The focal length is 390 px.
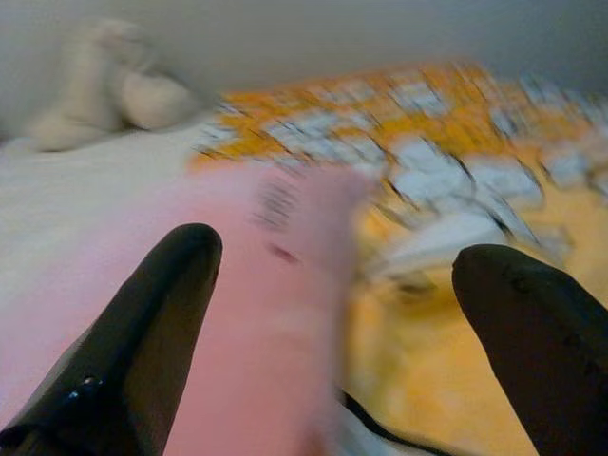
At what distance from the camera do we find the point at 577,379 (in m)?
0.064

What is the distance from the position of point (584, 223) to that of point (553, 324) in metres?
0.386

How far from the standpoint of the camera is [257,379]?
6.17 inches

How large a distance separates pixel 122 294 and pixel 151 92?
1.112 m

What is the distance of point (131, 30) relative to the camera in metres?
1.021

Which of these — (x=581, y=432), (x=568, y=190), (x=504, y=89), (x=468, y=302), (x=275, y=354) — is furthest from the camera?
(x=504, y=89)

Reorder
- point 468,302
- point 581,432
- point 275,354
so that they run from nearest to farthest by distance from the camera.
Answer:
point 581,432, point 468,302, point 275,354

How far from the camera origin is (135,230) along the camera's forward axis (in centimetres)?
24.3

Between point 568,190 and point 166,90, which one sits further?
point 166,90

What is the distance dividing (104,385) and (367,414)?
0.175 metres

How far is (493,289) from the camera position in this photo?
87 mm

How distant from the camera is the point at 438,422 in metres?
0.190

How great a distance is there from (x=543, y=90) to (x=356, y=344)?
79.5 centimetres

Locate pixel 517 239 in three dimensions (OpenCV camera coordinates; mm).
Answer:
(140, 8, 252)

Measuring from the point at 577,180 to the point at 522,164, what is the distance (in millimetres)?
76

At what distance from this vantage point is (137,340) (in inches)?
2.44

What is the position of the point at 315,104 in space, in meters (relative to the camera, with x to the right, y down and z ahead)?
(0.031, -0.314, 0.981)

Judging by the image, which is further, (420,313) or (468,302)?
(420,313)

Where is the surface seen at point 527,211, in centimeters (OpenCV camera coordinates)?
(24.3, -1.7, 41.7)

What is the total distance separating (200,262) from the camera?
0.093m

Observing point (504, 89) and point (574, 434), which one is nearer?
point (574, 434)

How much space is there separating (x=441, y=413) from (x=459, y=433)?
12mm

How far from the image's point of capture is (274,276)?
20.2 cm
